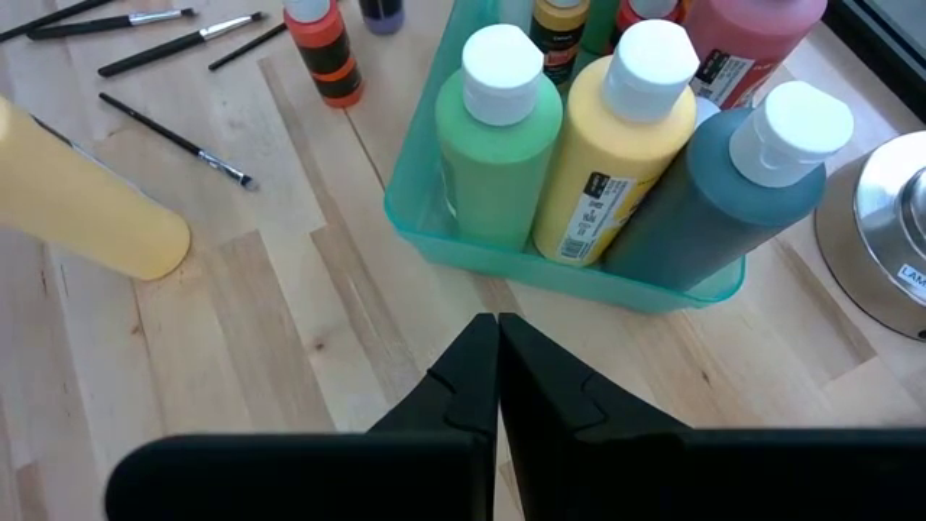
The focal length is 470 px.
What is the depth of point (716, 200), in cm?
16.6
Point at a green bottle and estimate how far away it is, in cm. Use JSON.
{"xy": [498, 138], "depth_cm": 17.0}
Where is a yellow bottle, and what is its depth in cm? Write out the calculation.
Position in the image: (622, 138)
Edges: (567, 108), (658, 176)
Apparent size = √((658 - 567)² + (176 - 108)²) = 114 px
Real size ≈ 4.5 cm
Distance = focal length × real size / apparent size = 470 × 4.5 / 114 = 18.6 cm
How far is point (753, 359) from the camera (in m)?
0.278
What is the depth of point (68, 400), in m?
0.281
